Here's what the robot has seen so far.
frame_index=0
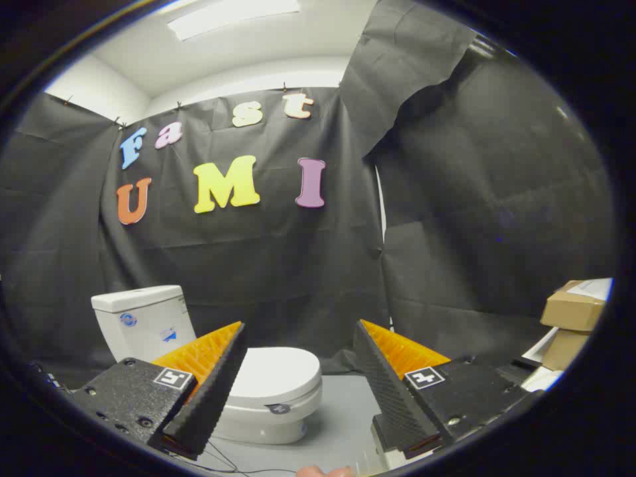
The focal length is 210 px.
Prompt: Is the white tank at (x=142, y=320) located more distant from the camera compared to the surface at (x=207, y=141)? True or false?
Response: False

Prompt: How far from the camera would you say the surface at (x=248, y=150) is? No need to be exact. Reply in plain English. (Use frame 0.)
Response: Close to 1148 millimetres.

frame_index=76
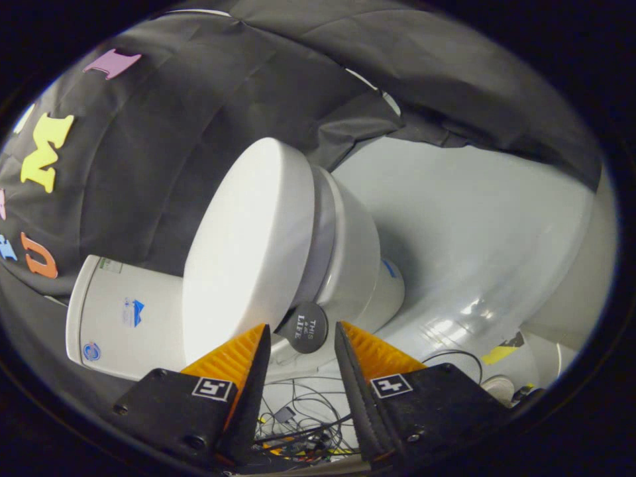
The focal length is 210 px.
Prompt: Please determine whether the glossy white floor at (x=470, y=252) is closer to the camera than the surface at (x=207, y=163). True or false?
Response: True

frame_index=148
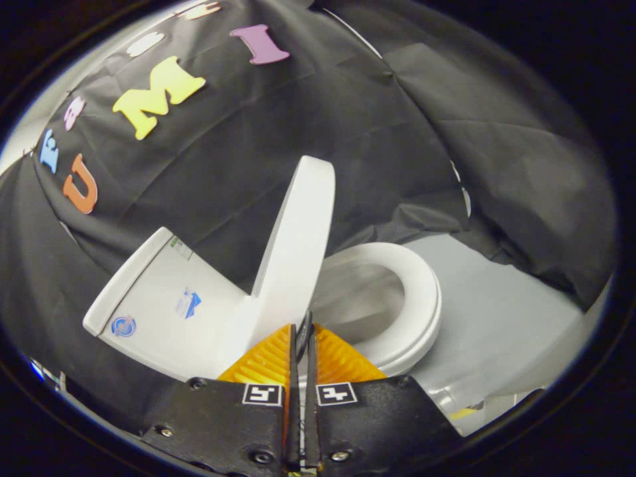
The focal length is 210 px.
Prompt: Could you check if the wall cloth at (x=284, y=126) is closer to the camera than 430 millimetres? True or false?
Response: False

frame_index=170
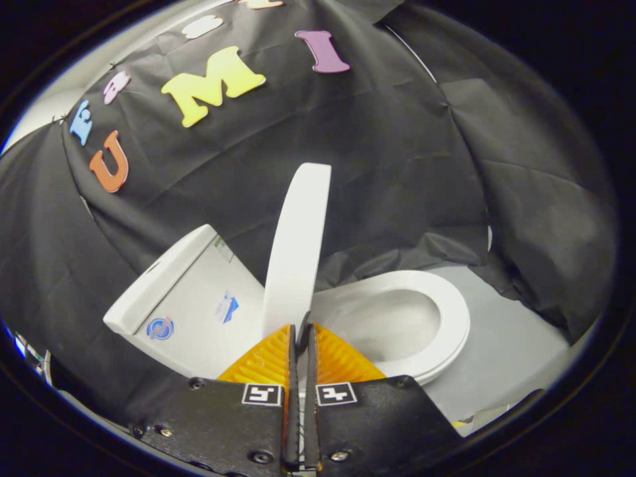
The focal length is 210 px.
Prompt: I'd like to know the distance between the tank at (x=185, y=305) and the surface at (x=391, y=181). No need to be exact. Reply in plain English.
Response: Estimated: 900 millimetres.

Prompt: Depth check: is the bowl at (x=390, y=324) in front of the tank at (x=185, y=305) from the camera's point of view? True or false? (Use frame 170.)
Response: False

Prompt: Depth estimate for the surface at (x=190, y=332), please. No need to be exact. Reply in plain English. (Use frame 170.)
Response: Roughly 313 millimetres.

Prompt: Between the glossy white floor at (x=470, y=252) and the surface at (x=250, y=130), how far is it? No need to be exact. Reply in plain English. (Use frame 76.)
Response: approx 888 millimetres

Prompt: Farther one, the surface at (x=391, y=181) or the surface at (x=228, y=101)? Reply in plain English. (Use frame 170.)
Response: It's the surface at (x=391, y=181).

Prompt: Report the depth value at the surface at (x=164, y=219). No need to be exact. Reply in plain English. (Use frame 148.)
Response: 865 millimetres from the camera.

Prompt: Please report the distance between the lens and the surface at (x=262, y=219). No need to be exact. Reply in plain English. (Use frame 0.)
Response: 1142 millimetres, roughly.

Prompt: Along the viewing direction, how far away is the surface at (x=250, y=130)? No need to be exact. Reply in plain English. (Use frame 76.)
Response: It's roughly 722 millimetres from the lens.

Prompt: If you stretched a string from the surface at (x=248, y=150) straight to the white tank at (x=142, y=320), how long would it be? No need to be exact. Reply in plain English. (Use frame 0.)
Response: Just about 1166 millimetres.

